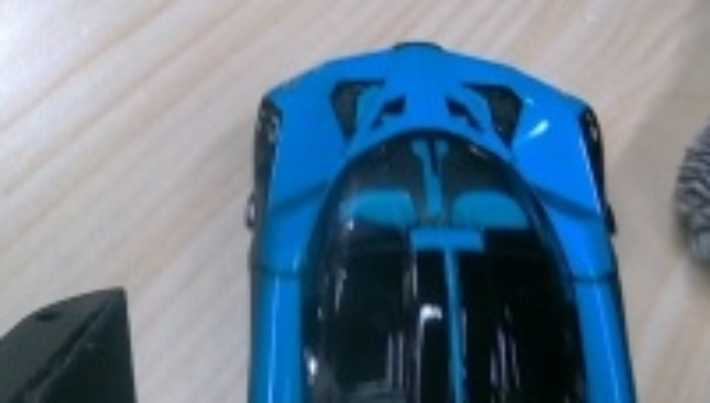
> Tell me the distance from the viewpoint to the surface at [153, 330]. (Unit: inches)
5.9 inches.
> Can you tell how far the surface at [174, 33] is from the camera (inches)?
7.6 inches.
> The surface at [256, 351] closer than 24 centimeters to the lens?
Yes.
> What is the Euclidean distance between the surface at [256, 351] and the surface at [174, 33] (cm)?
10.2 centimeters.
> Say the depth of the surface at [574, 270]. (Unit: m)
0.127 meters.
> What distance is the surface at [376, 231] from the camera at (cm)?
12.6 centimeters.
